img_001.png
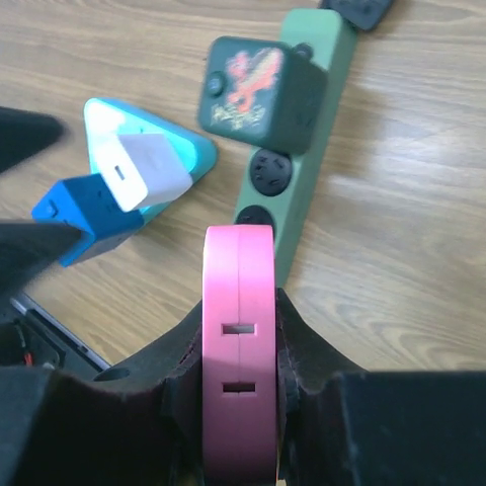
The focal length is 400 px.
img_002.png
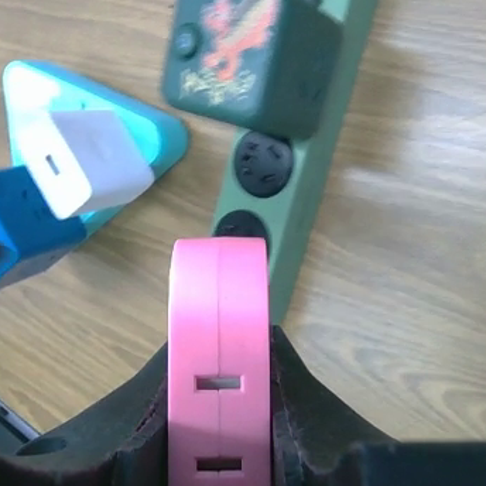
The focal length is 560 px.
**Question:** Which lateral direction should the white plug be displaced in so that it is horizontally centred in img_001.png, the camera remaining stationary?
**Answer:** Right

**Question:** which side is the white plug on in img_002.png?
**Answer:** Left

